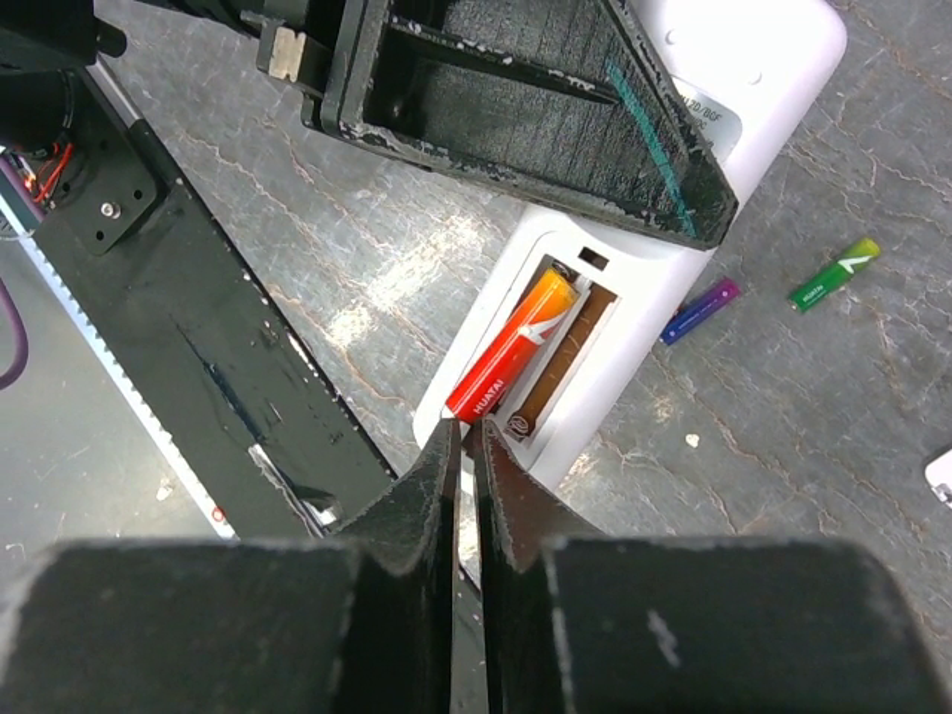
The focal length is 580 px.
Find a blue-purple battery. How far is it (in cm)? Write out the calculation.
Pixel: (699, 310)
Opposite edges: (660, 339), (735, 282)
Span in pixels = √((735 − 660)² + (339 − 282)²) = 94 px
Actual span ≈ 4.4 cm
Depth = focal length × actual span / span in pixels = 580 × 4.4 / 94 = 27.1 cm
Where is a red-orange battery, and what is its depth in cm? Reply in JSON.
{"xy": [513, 342], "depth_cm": 14.0}
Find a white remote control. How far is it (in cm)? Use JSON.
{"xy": [655, 283], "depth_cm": 13.4}
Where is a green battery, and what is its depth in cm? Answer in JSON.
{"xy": [833, 274], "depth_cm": 26.9}
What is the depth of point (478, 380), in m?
0.143
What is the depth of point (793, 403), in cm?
28.7
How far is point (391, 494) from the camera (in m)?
0.094
